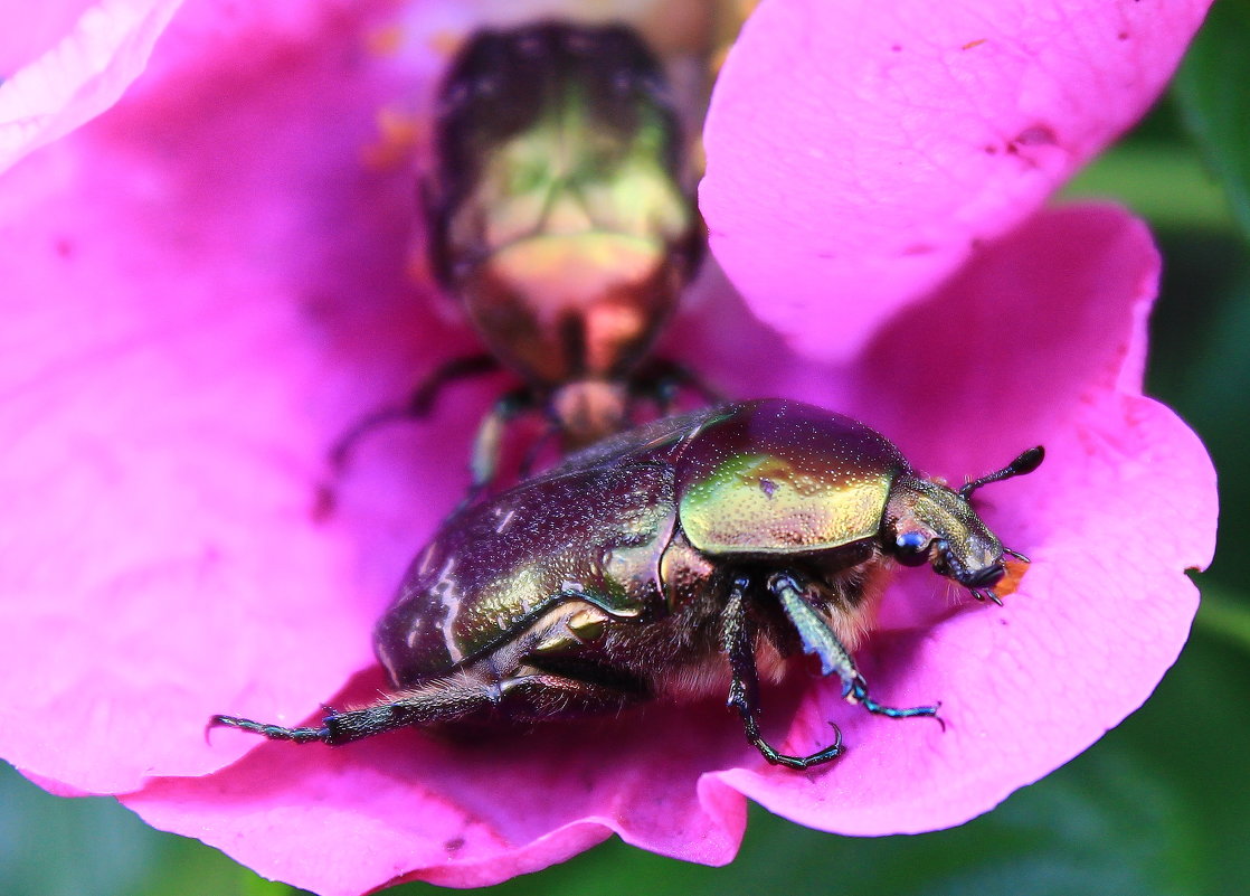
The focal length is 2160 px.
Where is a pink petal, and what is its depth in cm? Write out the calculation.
Pixel: (1049, 513)
Opposite edges: (929, 829), (1114, 213)
Size in pixels = sqrt((1114 - 929)^2 + (829 - 213)^2) = 643 px
True size: about 1.8 cm
Depth = focal length * true size / size in pixels = 2160 * 1.8 / 643 = 6.0 cm
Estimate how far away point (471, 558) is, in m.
0.061
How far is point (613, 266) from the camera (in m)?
0.068
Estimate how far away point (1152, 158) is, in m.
0.081
